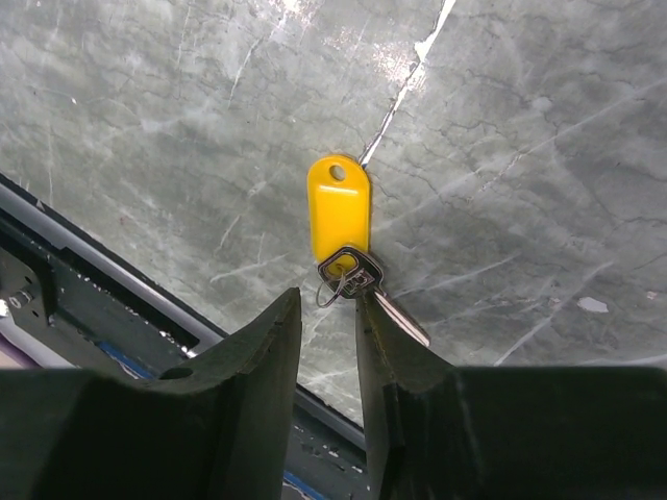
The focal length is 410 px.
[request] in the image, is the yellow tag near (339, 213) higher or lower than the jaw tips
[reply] Higher
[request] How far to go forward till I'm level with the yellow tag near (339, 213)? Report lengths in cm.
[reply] Approx. 1.9 cm
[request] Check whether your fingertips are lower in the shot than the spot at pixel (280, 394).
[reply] No
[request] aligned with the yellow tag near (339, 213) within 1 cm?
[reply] No
